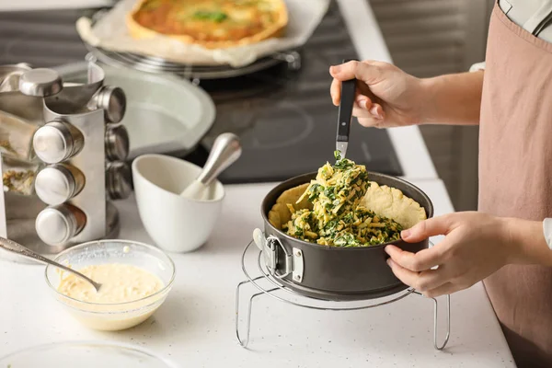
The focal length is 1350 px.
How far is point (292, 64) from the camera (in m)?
2.118
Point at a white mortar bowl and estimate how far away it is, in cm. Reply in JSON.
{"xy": [171, 206], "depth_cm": 155.4}
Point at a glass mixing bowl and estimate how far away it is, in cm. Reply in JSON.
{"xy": [113, 256], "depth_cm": 155.4}
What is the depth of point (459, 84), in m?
1.583
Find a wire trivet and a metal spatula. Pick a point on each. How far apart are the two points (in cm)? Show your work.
Wire trivet: at (316, 302), depth ≈ 150.9 cm
Metal spatula: at (345, 114), depth ≈ 150.3 cm
Gap across the image ≈ 21.2 cm
Depth gap = 150.9 − 150.3 = 0.6 cm
Distance = √(gap across the image² + depth gap²) = √(21.2² + 0.6²) = 21.2 cm
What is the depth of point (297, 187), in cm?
148.2
